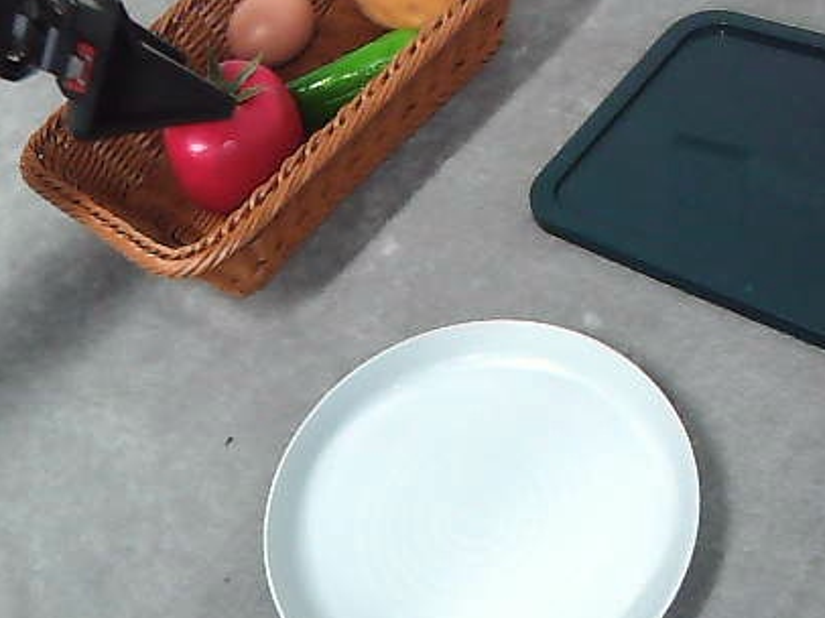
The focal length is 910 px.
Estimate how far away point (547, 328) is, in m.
0.417
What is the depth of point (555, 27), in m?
0.545
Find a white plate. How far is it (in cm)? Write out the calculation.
Pixel: (482, 519)
Endpoints: (263, 521), (700, 521)
Span in the image = 700 - 263 = 437 px
Real span ≈ 18.6 cm
Distance = focal length × real span / span in the image = 910 × 18.6 / 437 = 38.7 cm
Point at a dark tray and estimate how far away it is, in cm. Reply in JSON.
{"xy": [811, 186], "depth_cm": 42.6}
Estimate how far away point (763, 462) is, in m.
0.372
